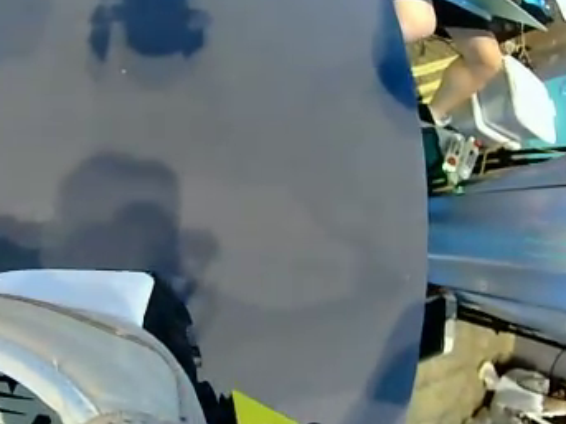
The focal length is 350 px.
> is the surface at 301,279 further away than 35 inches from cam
No.
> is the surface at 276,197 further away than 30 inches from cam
No.
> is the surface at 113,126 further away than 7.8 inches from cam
Yes.
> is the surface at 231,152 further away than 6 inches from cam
Yes.
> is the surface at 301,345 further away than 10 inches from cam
Yes.
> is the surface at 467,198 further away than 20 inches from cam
Yes.
